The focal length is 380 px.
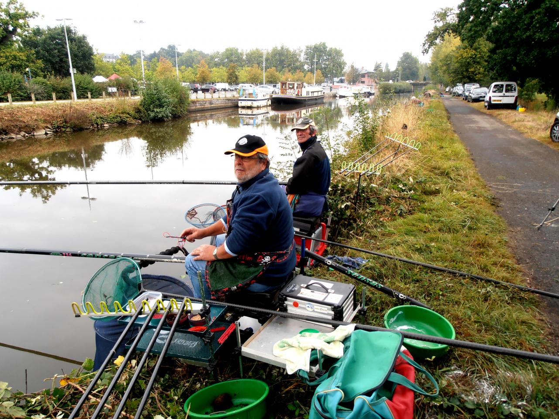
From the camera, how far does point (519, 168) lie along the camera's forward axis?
8667 millimetres

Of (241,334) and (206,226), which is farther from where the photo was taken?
(206,226)

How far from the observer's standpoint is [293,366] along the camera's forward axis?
2227mm

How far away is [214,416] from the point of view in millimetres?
2189

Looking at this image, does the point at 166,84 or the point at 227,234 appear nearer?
the point at 227,234

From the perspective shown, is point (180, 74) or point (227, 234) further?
point (180, 74)

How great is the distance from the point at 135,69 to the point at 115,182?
54.5 metres

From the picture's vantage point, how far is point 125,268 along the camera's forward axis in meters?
3.13

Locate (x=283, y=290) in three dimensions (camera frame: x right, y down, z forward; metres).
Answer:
(0.03, 0.60, 2.84)

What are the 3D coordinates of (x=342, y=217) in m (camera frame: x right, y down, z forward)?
(1.00, 0.13, 6.06)

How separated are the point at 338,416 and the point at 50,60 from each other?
1959 inches

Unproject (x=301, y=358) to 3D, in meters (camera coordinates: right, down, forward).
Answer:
(0.13, 0.88, 2.25)

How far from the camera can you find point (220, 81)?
234 feet

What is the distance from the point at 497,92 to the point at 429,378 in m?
24.9

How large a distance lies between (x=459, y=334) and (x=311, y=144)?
2713mm

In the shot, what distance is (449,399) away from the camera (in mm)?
2433

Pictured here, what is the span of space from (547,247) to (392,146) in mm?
4989

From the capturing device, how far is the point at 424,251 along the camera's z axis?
458 cm

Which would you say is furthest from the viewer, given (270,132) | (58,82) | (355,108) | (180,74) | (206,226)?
(180,74)

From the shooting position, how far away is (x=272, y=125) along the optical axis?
25.2 meters

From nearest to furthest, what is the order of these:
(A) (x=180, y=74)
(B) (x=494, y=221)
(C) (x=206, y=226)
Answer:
1. (C) (x=206, y=226)
2. (B) (x=494, y=221)
3. (A) (x=180, y=74)

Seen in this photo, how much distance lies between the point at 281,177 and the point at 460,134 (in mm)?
9181

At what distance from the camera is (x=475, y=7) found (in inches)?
747
